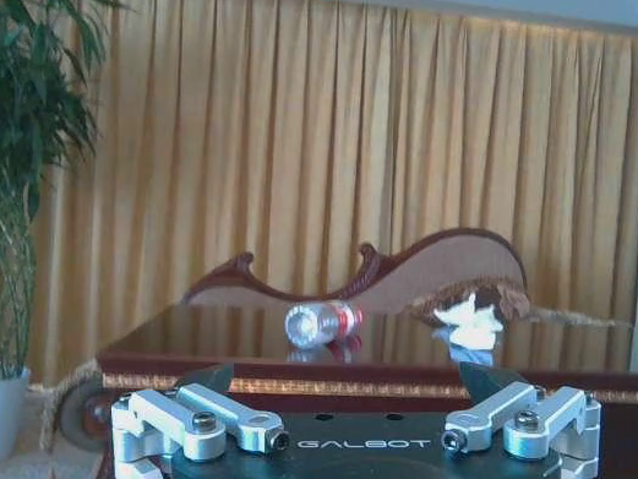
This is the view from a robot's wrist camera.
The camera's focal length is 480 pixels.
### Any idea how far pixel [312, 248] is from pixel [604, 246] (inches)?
It's about 73.3 in.

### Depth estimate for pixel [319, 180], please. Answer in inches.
It's about 110.6 in away.

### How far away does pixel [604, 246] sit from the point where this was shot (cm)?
302.5 cm.

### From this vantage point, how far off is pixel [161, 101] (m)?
Around 2.727 m.

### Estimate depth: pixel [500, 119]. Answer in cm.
Close to 297.0 cm.

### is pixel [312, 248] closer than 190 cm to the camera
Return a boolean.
False

